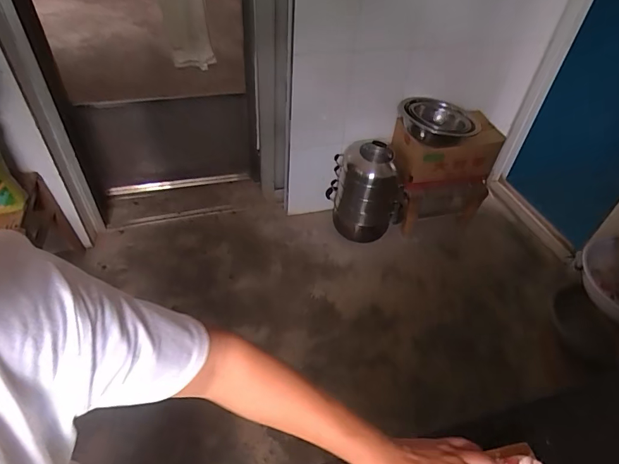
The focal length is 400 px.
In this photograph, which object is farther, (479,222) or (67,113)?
(479,222)

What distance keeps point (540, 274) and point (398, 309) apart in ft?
2.02

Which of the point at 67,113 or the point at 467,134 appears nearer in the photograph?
the point at 67,113

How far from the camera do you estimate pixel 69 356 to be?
238 mm

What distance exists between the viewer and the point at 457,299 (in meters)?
1.66

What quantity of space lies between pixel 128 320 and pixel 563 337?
155.0 cm

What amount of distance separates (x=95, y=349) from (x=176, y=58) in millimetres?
1476

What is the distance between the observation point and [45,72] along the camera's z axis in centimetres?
125.9

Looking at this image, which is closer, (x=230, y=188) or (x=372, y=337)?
(x=372, y=337)

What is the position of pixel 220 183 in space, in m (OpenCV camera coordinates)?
(-0.445, -0.244, 2.017)

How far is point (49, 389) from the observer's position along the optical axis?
0.24 m

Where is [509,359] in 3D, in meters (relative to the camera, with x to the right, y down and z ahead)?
(0.720, 0.459, 1.453)

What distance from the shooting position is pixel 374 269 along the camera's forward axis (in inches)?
70.16

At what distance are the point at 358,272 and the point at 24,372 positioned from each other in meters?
1.60

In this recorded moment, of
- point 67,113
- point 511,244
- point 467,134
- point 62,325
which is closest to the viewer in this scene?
point 62,325

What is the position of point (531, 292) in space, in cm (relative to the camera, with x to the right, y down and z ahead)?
(86.4, 23.5, 156.8)

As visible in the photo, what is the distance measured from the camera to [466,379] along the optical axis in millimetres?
1458

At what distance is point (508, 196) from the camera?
217.2 cm

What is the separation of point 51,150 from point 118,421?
915mm

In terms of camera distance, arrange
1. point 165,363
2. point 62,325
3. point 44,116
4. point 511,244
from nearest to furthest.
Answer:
point 62,325, point 165,363, point 44,116, point 511,244

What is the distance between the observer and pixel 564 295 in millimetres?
1486

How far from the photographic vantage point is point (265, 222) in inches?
75.19

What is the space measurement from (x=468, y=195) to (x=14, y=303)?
198.5cm
